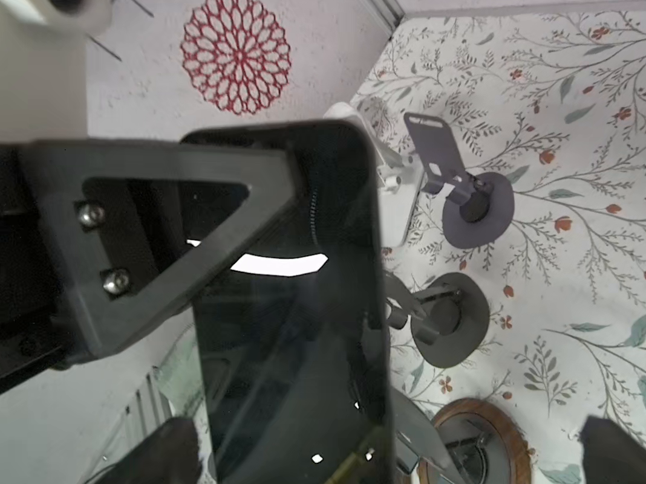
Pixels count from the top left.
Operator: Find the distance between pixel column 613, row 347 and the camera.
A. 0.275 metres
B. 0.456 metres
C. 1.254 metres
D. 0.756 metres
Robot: A.
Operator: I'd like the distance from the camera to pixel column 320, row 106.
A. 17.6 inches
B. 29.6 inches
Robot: B.
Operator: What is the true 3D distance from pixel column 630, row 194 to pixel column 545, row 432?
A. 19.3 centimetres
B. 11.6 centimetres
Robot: A.
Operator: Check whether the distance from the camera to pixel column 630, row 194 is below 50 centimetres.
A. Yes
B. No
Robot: A.
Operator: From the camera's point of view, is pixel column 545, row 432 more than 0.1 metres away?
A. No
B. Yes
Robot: B.
